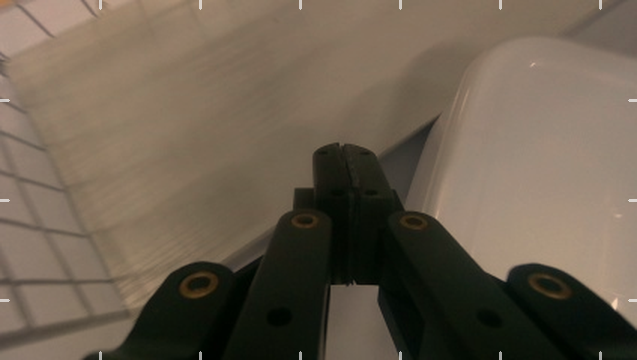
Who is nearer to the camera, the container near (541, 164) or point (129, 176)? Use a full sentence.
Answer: Measured from the camera, the closer of the container near (541, 164) and point (129, 176) is the container near (541, 164).
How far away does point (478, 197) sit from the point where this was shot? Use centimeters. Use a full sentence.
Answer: The camera depth at point (478, 197) is 10.5 cm.
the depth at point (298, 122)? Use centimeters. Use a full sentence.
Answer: In this image, the depth of point (298, 122) is roughly 16.4 cm.
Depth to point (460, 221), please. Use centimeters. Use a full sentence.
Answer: Point (460, 221) lies at roughly 10.2 cm from the camera.
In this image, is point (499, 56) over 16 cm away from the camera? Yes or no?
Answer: No.
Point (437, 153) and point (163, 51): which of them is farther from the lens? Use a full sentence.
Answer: Checking point (437, 153) against point (163, 51), the farther from the camera turns out to be point (163, 51).
